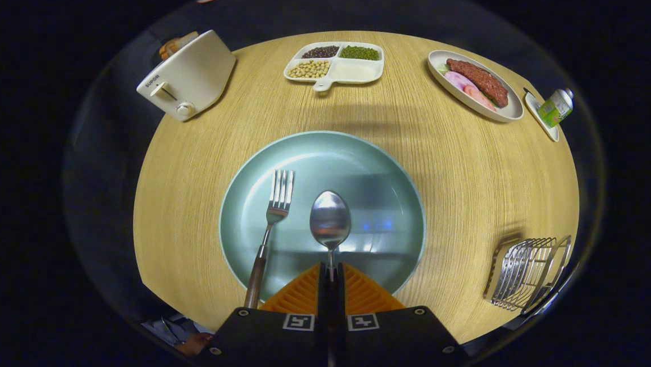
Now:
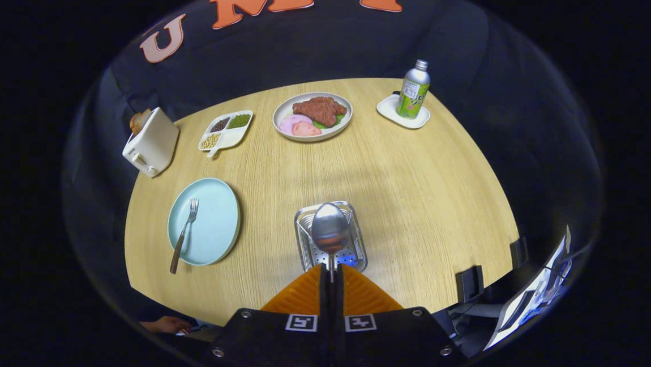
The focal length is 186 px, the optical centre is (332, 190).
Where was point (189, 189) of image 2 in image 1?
[279, 146]
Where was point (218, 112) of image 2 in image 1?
[306, 40]
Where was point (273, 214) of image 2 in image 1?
[457, 224]
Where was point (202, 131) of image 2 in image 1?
[286, 57]
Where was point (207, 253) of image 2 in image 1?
hidden
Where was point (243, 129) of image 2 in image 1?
[374, 63]
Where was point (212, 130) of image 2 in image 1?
[307, 56]
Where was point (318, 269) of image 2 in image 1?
on the gripper
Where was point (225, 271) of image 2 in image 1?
hidden
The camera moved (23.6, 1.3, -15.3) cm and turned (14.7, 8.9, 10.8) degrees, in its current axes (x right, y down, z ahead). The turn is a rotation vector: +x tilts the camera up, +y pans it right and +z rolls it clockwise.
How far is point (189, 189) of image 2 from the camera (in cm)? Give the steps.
Same point in image 1: (279, 146)
Lens distortion: too large to triangulate
Depth by eye: about 34.0 cm
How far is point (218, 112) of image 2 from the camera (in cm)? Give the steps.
Same point in image 1: (306, 40)
Lens distortion: too large to triangulate
Depth by eye: about 54.5 cm
